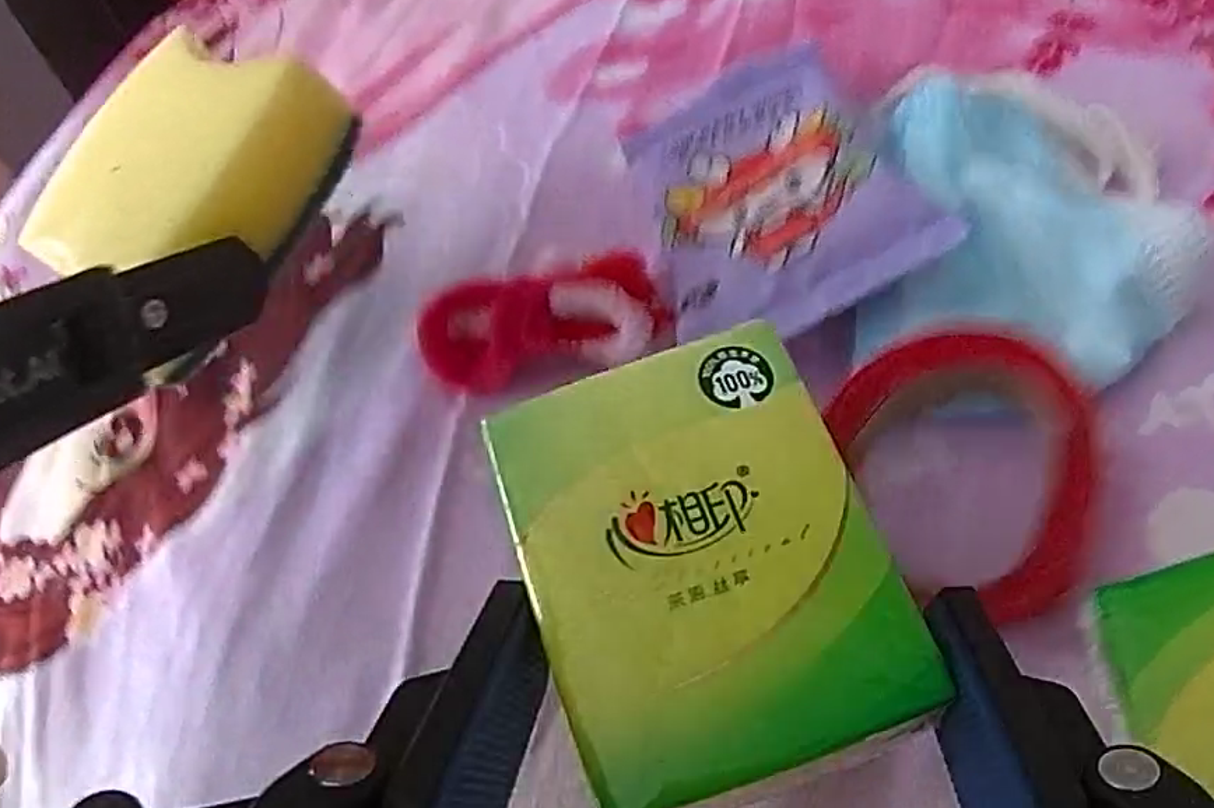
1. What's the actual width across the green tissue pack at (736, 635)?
approximately 4.4 centimeters
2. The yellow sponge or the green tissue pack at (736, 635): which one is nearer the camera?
the green tissue pack
